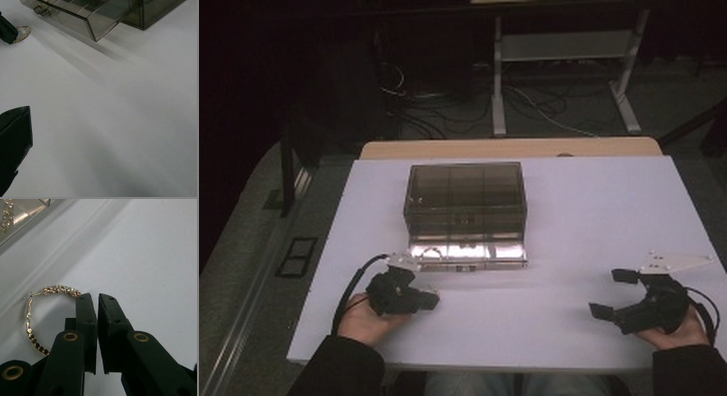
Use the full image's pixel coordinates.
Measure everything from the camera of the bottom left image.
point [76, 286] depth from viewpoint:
12.2 cm
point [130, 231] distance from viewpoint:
15.7 cm
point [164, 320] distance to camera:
13.9 cm
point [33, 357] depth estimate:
9.9 cm
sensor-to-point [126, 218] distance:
16.0 cm
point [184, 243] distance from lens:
17.5 cm
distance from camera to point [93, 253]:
13.6 cm
